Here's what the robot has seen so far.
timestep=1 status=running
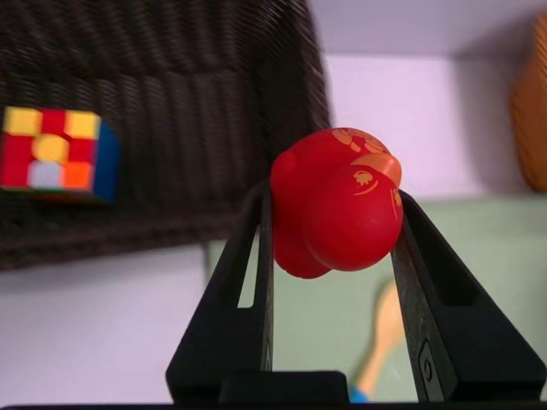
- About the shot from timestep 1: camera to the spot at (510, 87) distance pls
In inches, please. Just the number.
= 15.7
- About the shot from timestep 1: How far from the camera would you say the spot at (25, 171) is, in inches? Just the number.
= 9.9
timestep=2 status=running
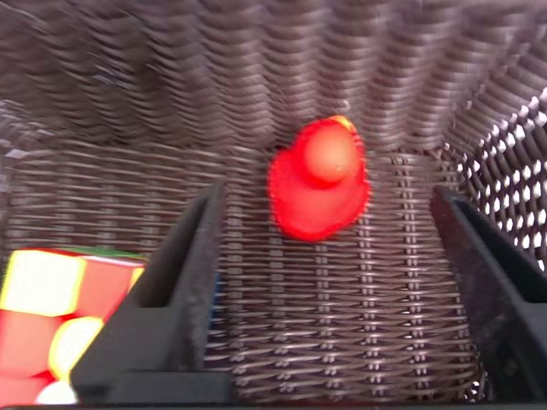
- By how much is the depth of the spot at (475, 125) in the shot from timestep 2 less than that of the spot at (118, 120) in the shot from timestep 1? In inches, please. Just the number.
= 6.3
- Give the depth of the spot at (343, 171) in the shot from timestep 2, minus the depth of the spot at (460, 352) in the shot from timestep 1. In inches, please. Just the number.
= 3.9
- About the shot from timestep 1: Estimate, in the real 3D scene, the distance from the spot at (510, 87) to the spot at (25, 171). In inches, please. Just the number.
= 18.6
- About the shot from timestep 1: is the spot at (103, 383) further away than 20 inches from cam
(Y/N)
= N
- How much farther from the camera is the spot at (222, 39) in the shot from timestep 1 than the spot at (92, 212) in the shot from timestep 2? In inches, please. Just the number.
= 5.3
